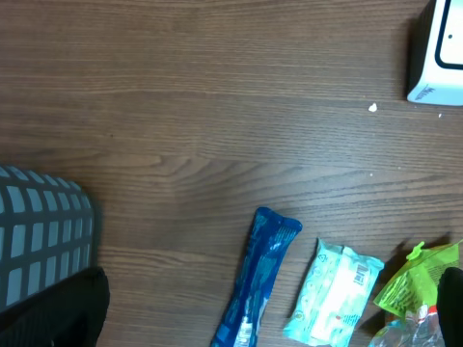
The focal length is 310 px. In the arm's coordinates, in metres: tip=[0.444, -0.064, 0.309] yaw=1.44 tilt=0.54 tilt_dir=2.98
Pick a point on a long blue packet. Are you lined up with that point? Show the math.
Long blue packet: pixel (277, 229)
Spot straight below the gripper: (264, 222)
Gap right in the picture ≈ 0.016 m
Gap up in the picture ≈ -0.009 m
Picture right, in the arm's axes = (cos(yaw), sin(yaw)) = (cos(1.44), sin(1.44)) = (0.130, 0.991)
Picture up, in the arm's axes = (-sin(yaw), cos(yaw)) = (-0.991, 0.130)
Move = gap right · picture right + gap up · picture up = 0.016 · (0.130, 0.991) + (-0.009) · (-0.991, 0.130) = (0.011, 0.015) m
Goal = tip + move = (0.444, -0.064) + (0.011, 0.015) = (0.455, -0.049) m
Length of the move = √(0.011² + 0.015²) = 0.019 m
Lined up (within 0.02 m)? 0.019 < 0.02, so yes
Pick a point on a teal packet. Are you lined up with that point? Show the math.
Teal packet: pixel (342, 274)
Spot straight below the gripper: (264, 222)
Gap right in the picture ≈ 0.095 m
Gap up in the picture ≈ -0.061 m
Picture right, in the arm's axes = (cos(yaw), sin(yaw)) = (cos(1.44), sin(1.44)) = (0.130, 0.991)
Picture up, in the arm's axes = (-sin(yaw), cos(yaw)) = (-0.991, 0.130)
Move = gap right · picture right + gap up · picture up = 0.095 · (0.130, 0.991) + (-0.061) · (-0.991, 0.130) = (0.073, 0.086) m
Goal = tip + move = (0.444, -0.064) + (0.073, 0.086) = (0.517, 0.022) m
Length of the move = √(0.073² + 0.086²) = 0.113 m
Lined up (within 0.02 m)? 0.113 ≥ 0.02, so no
